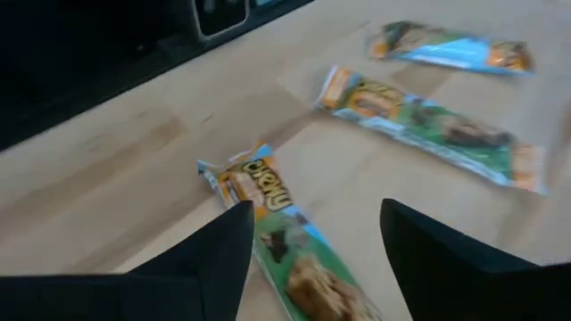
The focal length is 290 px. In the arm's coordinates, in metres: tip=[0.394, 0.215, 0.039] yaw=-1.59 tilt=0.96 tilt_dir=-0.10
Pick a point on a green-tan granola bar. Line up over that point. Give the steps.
Green-tan granola bar: pixel (285, 243)
Going straight down, the gripper lands at: (308, 234)
Gap right in the picture ≈ -0.010 m
Gap up in the picture ≈ -0.004 m
Picture right, in the arm's axes = (cos(yaw), sin(yaw)) = (cos(-1.59), sin(-1.59)) = (-0.019, -1.000)
Picture up, in the arm's axes = (-sin(yaw), cos(yaw)) = (1.000, -0.019)
Move = gap right × picture right + gap up × picture up = -0.010 × (-0.019, -1.000) + (-0.004) × (1.000, -0.019) = (-0.004, 0.010) m
Goal = tip + move = (0.394, 0.215) + (-0.004, 0.010) = (0.390, 0.225) m
Distance to move = √((-0.004)² + 0.010²) = 0.011 m
Lined up already (within 0.02 m)? 0.011 < 0.02, so yes
